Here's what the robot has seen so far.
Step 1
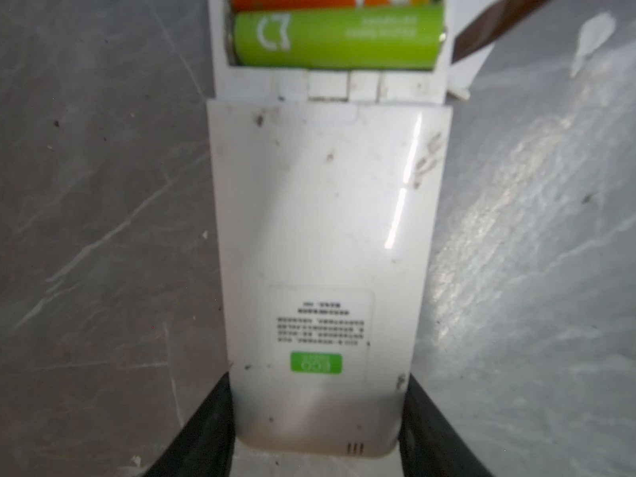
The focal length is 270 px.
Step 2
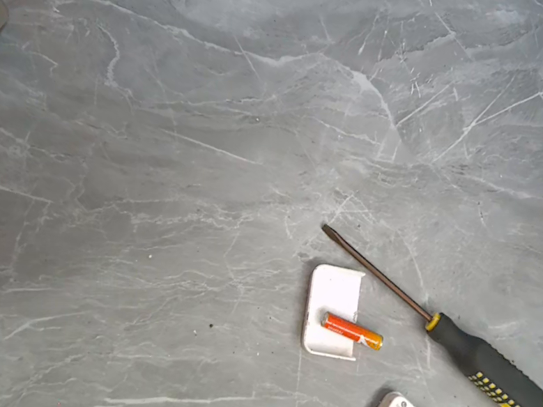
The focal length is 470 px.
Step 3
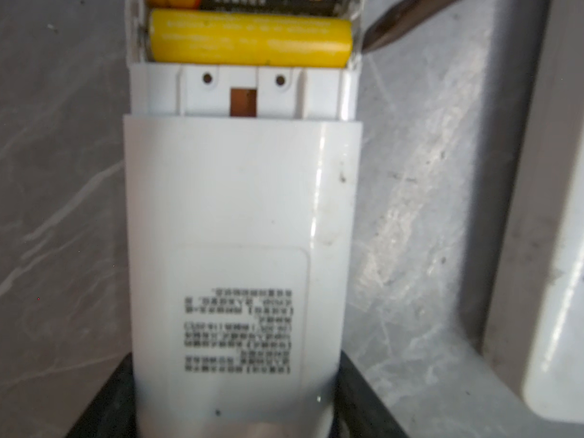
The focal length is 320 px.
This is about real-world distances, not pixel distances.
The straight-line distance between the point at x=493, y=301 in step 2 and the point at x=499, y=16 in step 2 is 24.5 cm.
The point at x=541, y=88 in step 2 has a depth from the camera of 39.5 cm.
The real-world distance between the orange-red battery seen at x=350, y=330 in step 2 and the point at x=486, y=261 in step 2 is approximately 12.6 cm.
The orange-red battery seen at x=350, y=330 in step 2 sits 30.0 cm from the camera.
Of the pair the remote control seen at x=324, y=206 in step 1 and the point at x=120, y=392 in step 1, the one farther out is the point at x=120, y=392 in step 1.
